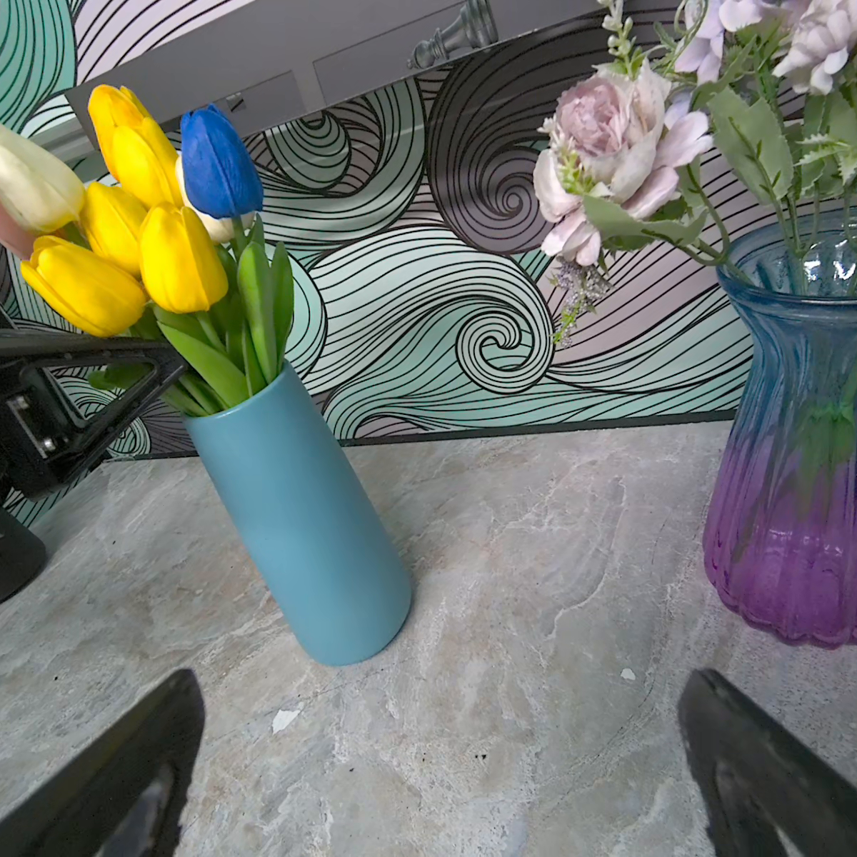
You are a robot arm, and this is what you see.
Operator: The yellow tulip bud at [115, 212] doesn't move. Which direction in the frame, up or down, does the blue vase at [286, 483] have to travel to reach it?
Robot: up
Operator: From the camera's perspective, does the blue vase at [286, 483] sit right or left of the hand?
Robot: left
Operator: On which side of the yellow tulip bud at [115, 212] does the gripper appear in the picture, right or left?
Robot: right
